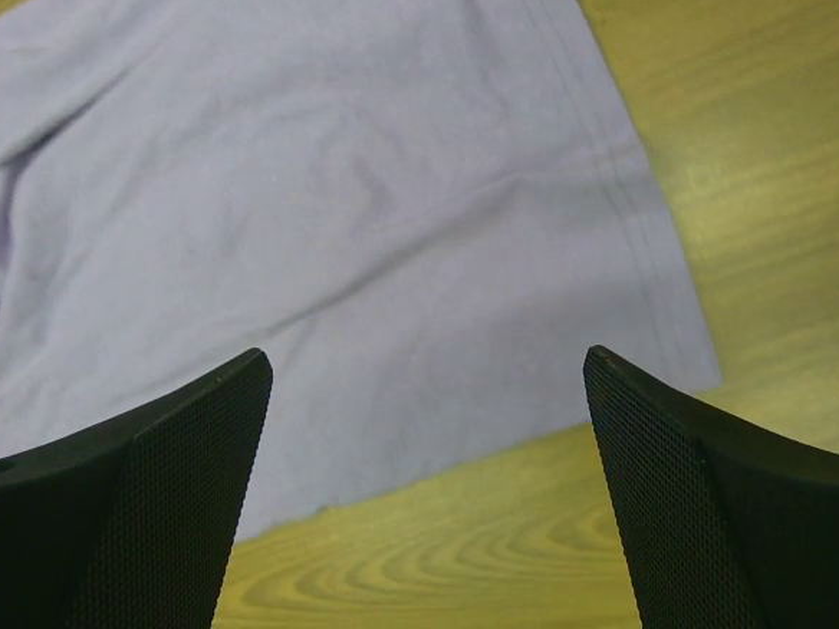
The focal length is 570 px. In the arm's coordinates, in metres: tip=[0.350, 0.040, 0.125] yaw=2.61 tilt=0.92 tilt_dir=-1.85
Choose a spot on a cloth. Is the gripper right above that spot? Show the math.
Cloth: at (351, 158)
Going straight down, the gripper lands at: (508, 332)
Offset right in the picture ≈ -0.076 m
Offset up in the picture ≈ 0.083 m
Picture right, in the arm's axes = (cos(yaw), sin(yaw)) = (cos(2.61), sin(2.61)) = (-0.862, 0.507)
Picture up, in the arm's axes = (-sin(yaw), cos(yaw)) = (-0.507, -0.862)
Move = offset right * picture right + offset up * picture up = -0.076 * (-0.862, 0.507) + 0.083 * (-0.507, -0.862) = (0.023, -0.110) m
New position = tip + move = (0.350, 0.040) + (0.023, -0.110) = (0.373, -0.070) m
Length of the move = sqrt(0.023^2 + (-0.110)^2) = 0.112 m
Lined up (within 0.02 m)? 0.112 >= 0.02, so no
